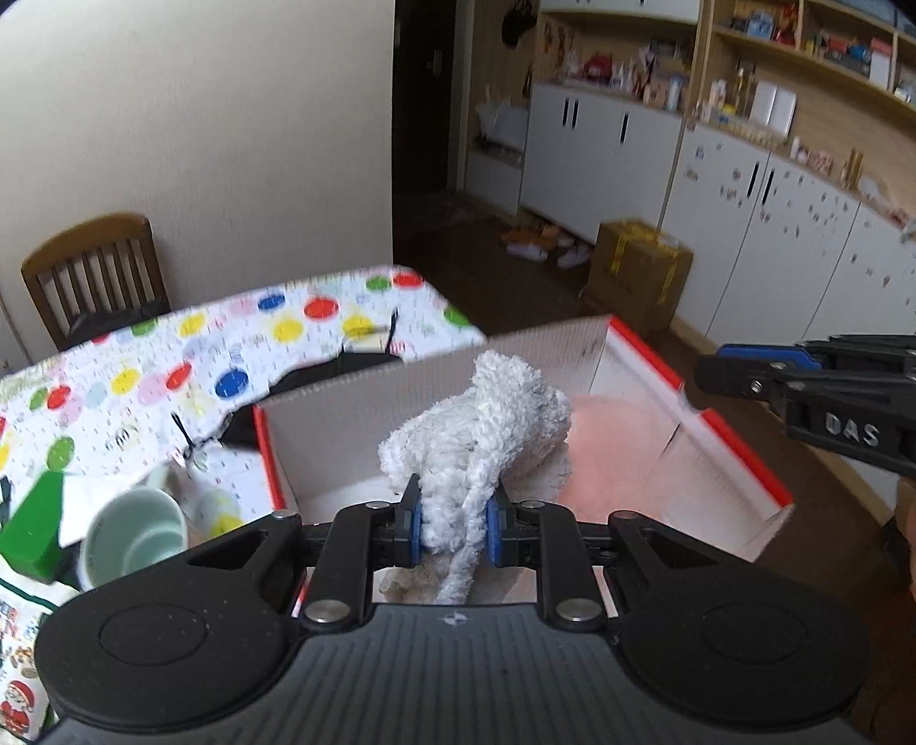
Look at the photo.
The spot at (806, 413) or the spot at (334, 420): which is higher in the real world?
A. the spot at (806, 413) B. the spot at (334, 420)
A
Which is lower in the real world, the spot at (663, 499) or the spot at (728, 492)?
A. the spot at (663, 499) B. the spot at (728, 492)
A
